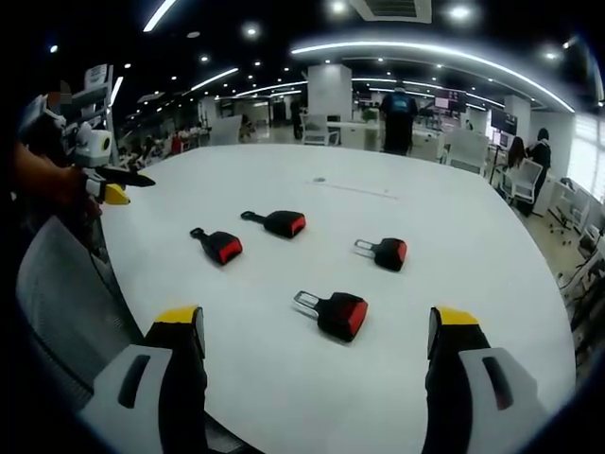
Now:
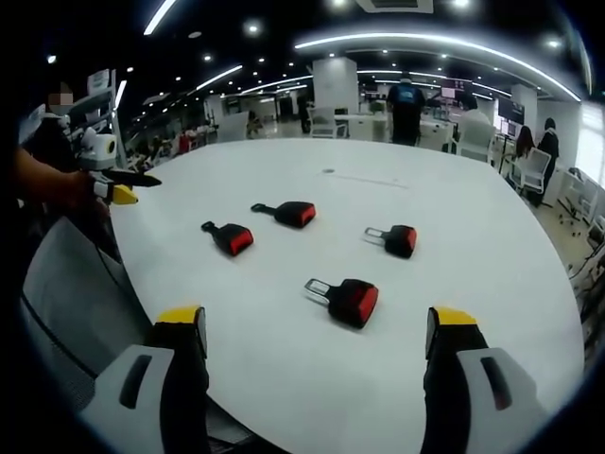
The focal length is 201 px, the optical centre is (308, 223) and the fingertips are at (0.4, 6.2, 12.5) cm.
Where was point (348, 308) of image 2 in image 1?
[337, 322]
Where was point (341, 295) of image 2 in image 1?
[330, 308]
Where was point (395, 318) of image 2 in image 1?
[384, 331]
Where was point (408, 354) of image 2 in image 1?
[397, 366]
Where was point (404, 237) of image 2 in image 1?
[393, 250]
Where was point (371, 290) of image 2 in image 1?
[361, 304]
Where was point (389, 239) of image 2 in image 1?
[379, 252]
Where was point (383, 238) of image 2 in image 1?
[373, 251]
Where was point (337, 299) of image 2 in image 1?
[327, 312]
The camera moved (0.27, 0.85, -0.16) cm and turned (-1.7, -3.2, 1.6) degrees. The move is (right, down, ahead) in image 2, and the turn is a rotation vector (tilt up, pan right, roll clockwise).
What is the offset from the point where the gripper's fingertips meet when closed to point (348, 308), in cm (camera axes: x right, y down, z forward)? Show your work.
In image 1: (337, 322)
Lens distortion: small
Without the rotation = (337, 322) rotated by (1.7, 3.2, -1.6) degrees = (351, 315)
Shift in y = 315 − 308 = 7 px, too small to triangulate
Estimated depth ≈ 20.1 cm
Right of the camera ≈ 4.3 cm
Down from the camera ≈ 9.3 cm
From the fingertips = (right, down, depth) − fingertips = (4.3, 9.3, 20.1) − (0.4, 6.2, 12.5) = (3.9, 3.1, 7.6) cm
Is that point where the fingertips would close? no
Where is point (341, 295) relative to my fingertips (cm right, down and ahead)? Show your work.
In image 1: (330, 308)
Lens distortion: small
Without the rotation = (330, 308) rotated by (1.7, 3.2, -1.6) degrees = (343, 301)
Shift in y = 301 − 295 = 6 px, too small to triangulate
Estimated depth ≈ 21.8 cm
Right of the camera ≈ 3.8 cm
Down from the camera ≈ 8.3 cm
From the fingertips = (right, down, depth) − fingertips = (3.8, 8.3, 21.8) − (0.4, 6.2, 12.5) = (3.4, 2.1, 9.3) cm
Is that point where the fingertips would close? no
